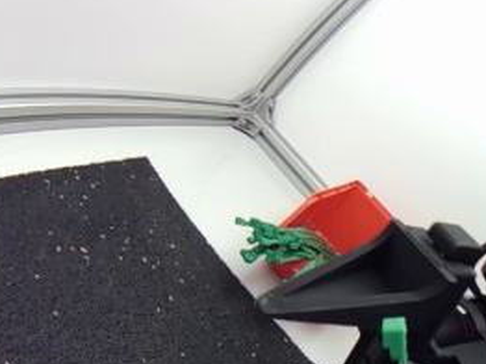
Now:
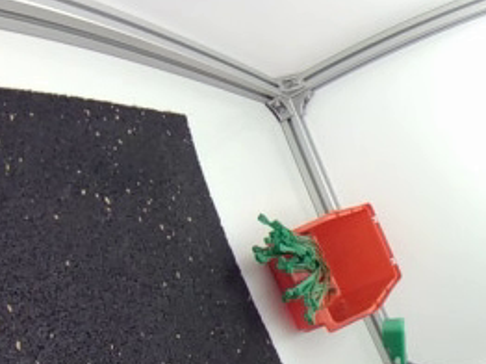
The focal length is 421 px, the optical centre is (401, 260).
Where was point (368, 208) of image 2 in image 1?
[358, 185]
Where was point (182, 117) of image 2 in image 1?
[143, 159]
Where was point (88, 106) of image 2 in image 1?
[46, 176]
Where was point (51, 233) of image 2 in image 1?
[34, 291]
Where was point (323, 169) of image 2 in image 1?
[307, 165]
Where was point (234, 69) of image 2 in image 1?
[186, 103]
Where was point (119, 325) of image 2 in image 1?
[118, 357]
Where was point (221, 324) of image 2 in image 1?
[228, 333]
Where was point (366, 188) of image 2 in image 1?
[355, 170]
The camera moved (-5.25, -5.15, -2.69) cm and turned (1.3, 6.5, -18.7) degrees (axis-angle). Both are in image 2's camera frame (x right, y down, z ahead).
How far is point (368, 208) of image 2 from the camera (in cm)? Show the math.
Match in image 1: (358, 185)
Lens distortion: small
Without the rotation = (358, 185) rotated by (-1.3, -6.5, 18.7) degrees = (335, 176)
Shift in x = 335 - 368 = -33 px
Pixels from centre = 335 - 401 = -66 px
Depth = (focal length * move right - pixels from centre * move ahead) / shift = (421 * (-5.25) - (-66) * (-2.69)) / (-33) = (-2210.25 - 177.54) / (-33) = -2387.79 / (-33) = 72.4 cm
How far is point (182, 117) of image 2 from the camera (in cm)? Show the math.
Match in image 1: (143, 159)
Lens distortion: too large to triangulate
Depth by eye ≈ 46.1 cm
